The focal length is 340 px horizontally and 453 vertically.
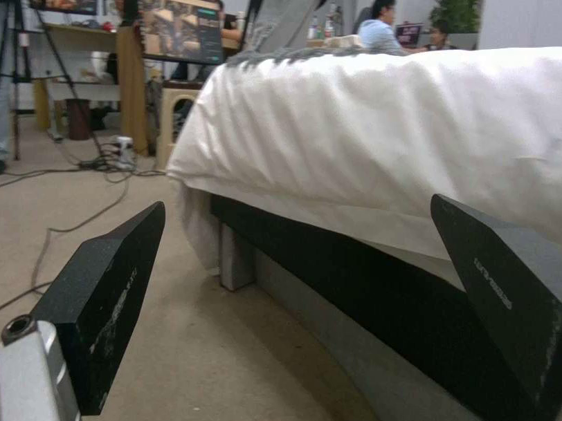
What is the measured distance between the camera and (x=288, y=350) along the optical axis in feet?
2.811

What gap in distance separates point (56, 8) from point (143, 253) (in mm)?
3108

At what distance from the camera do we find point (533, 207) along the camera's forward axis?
34.4 centimetres

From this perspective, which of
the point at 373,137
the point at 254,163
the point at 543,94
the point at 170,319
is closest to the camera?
the point at 543,94

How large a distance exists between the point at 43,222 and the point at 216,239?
826mm

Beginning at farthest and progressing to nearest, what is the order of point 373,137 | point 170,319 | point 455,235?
point 170,319 > point 373,137 > point 455,235

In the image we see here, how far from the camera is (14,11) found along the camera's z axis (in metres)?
1.776

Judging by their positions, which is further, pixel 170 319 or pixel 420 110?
pixel 170 319

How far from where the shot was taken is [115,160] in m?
2.020

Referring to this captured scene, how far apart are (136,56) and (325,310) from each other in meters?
1.932

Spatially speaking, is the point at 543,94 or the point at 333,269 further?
the point at 333,269

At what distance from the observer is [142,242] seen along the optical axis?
10.9cm

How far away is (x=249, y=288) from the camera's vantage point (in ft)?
3.509

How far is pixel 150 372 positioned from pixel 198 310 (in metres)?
0.220

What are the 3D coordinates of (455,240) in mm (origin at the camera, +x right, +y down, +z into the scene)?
(61, 8, 119)

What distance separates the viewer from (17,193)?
1.560m

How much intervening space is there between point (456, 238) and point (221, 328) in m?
0.853

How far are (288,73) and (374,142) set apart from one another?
0.220 m

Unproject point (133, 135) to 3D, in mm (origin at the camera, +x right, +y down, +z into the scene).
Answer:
(-1005, -378, 2248)

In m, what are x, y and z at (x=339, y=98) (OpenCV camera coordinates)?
(0.093, -0.134, 0.539)

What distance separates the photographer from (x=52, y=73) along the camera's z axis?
7.902 ft

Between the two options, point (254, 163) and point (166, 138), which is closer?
point (254, 163)

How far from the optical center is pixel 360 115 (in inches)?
19.95
